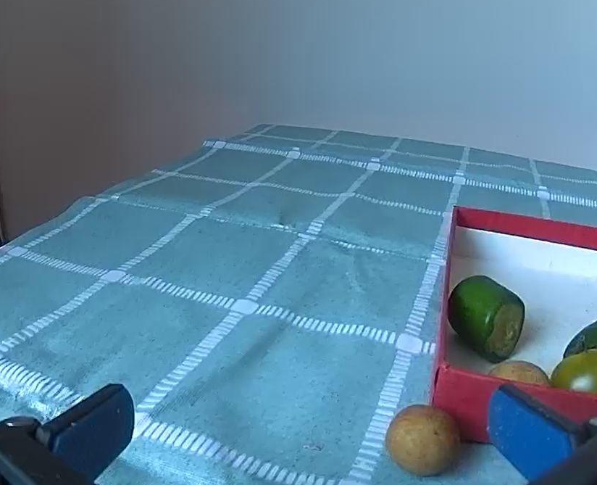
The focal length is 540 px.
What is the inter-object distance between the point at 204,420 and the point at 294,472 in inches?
1.76

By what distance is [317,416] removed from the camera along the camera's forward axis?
0.215 meters

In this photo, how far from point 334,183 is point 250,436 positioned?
339 millimetres

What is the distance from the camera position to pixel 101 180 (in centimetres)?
96.6

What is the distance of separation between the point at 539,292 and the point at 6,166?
3.251 ft

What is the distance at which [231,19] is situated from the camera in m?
0.850

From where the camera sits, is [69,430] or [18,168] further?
[18,168]

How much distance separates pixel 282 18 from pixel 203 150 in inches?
13.93

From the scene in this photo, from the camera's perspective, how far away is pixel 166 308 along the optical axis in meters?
0.287

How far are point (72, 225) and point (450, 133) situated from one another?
669 millimetres

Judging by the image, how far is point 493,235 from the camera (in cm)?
34.9

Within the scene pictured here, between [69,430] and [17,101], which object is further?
[17,101]

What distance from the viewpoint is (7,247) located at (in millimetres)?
357

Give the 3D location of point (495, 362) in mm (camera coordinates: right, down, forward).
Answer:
(95, 58, 245)

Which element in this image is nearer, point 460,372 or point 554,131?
point 460,372

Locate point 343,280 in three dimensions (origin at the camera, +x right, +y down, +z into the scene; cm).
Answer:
(2.8, 2.3, 32.9)

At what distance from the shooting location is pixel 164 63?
882 millimetres

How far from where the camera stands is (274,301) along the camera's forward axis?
0.990 ft

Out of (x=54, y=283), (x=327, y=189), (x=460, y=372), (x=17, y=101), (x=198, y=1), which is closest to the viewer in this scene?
(x=460, y=372)

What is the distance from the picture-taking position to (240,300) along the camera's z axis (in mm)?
301

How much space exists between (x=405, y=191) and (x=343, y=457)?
344 millimetres

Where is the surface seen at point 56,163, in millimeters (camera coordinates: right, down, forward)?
(-462, -153, 955)

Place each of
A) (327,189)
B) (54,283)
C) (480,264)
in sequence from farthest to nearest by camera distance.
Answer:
(327,189) → (480,264) → (54,283)
